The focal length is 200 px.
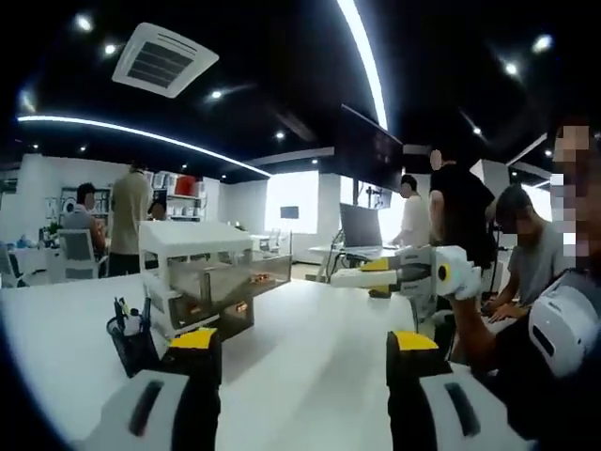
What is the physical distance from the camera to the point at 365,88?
79.63 inches

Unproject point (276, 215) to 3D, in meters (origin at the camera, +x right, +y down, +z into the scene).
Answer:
(-0.745, -0.623, 5.341)

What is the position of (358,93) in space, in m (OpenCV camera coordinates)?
(0.764, -2.040, 2.165)

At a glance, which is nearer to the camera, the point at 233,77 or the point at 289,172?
the point at 233,77

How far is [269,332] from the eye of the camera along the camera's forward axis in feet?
1.43

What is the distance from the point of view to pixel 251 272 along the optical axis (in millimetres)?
289

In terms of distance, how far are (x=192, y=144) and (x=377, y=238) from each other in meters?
4.27

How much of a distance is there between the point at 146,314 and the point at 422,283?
0.46 m

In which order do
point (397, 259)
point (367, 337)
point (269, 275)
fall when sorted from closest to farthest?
point (397, 259) < point (269, 275) < point (367, 337)

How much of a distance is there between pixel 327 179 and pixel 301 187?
0.71 meters

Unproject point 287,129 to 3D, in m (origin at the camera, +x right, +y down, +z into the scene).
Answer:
(-0.311, -2.110, 3.408)

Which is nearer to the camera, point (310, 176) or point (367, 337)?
point (367, 337)

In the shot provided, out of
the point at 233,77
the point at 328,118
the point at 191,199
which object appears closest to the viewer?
the point at 233,77

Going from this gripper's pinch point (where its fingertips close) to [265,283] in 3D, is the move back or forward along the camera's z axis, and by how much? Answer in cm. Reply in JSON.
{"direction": "forward", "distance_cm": 19.6}

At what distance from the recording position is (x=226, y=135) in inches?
136.91

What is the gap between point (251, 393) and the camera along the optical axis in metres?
0.23

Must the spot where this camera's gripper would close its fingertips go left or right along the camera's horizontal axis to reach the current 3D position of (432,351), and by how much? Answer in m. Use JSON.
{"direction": "right", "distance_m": 0.066}

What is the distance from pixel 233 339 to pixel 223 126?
12.565 feet

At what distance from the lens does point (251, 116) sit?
9.521 feet

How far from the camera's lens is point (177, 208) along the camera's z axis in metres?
4.43

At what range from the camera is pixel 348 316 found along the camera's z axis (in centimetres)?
54.7

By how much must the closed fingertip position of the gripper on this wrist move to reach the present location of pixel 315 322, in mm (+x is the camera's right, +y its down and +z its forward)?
(32, 176, 376)

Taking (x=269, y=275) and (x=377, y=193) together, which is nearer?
(x=269, y=275)

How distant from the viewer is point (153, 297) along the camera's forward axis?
0.941 feet

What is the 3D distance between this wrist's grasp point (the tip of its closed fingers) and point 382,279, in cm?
16.9

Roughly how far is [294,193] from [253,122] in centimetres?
243.2

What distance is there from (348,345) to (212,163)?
5.41 metres
